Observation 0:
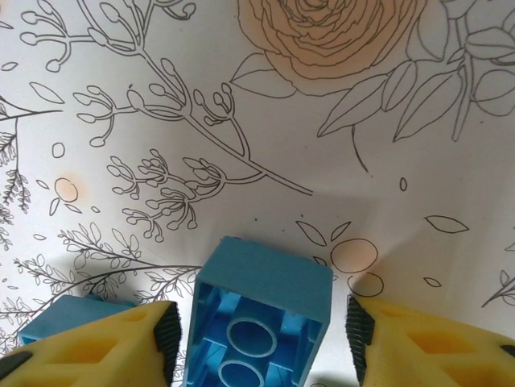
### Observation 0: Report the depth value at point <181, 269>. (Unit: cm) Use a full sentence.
Measured from the camera, point <181, 269> is 10.5 centimetres away.

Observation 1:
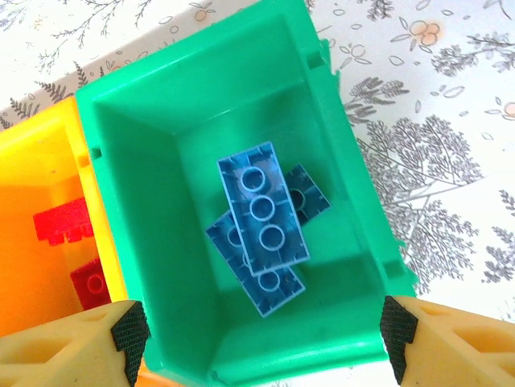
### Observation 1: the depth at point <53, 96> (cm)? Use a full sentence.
Point <53, 96> appears at a camera distance of 26.0 centimetres.

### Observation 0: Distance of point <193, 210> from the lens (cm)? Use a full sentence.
The z-distance from the camera to point <193, 210> is 9.4 centimetres.

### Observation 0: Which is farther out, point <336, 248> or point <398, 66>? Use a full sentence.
Comparing point <398, 66> and point <336, 248>, the more distant object is point <336, 248>.

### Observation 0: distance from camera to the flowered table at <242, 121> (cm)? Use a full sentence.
The distance from the camera to the flowered table at <242, 121> is 8.0 centimetres.

